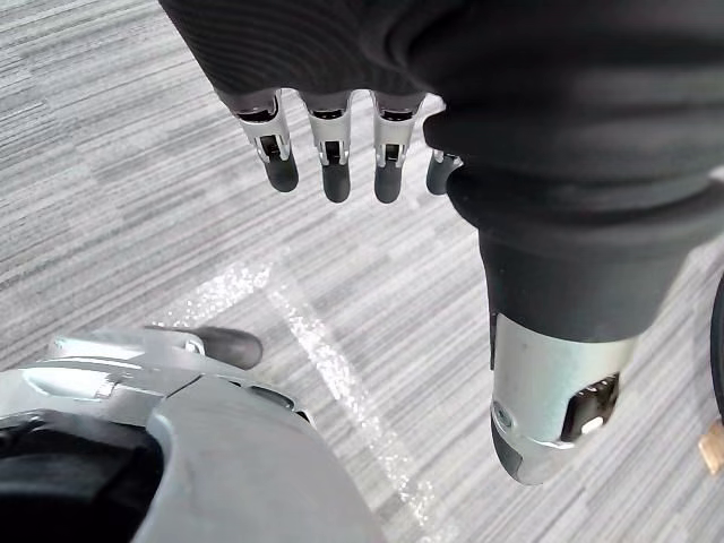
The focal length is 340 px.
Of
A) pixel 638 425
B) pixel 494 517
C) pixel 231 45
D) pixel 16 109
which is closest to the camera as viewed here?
pixel 231 45

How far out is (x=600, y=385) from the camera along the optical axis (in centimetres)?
7.2

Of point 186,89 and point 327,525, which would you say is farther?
point 186,89

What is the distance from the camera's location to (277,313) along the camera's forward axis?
1.861ft

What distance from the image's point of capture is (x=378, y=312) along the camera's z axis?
62.2 cm

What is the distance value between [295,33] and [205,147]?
55.5cm

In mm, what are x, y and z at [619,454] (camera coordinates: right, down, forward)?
(583, 407, 809)

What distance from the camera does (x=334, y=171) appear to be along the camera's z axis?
18.0cm

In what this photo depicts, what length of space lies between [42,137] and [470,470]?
2.937 ft

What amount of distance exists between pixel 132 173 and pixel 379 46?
58.5 cm

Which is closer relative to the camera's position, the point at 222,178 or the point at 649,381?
the point at 222,178

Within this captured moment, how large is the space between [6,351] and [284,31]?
62.1 centimetres

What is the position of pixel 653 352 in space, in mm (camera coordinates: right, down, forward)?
(703, 177, 859)

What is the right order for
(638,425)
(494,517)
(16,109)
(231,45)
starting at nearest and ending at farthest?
1. (231,45)
2. (16,109)
3. (494,517)
4. (638,425)

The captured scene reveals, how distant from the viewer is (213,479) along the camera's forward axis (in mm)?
149

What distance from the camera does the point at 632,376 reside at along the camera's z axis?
2.730ft

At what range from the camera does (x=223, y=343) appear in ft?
1.746

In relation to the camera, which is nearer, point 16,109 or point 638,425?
point 16,109

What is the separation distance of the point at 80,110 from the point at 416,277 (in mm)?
582

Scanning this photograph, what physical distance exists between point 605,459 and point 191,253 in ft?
3.197

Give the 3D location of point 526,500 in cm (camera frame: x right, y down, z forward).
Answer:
(32.2, 45.7, 71.7)

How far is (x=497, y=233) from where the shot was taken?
0.208 feet

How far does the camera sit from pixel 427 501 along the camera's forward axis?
640 millimetres
